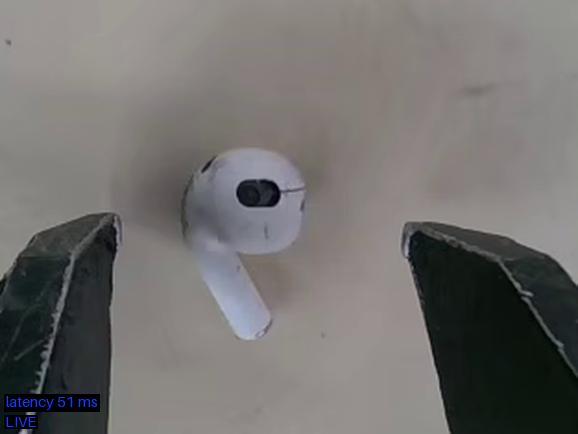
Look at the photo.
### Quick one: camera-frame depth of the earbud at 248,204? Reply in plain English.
It's 107 millimetres away.

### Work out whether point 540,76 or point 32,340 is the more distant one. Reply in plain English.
The more distant is point 540,76.

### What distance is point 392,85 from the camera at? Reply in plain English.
106 millimetres, roughly.

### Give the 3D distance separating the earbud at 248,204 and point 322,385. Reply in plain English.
Approximately 34 millimetres.

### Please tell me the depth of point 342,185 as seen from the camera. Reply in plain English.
The depth is 110 millimetres.

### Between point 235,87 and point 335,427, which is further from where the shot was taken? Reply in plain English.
Point 335,427 lies farther out.

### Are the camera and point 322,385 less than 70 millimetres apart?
No.

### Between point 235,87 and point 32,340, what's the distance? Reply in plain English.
My estimate is 50 millimetres.

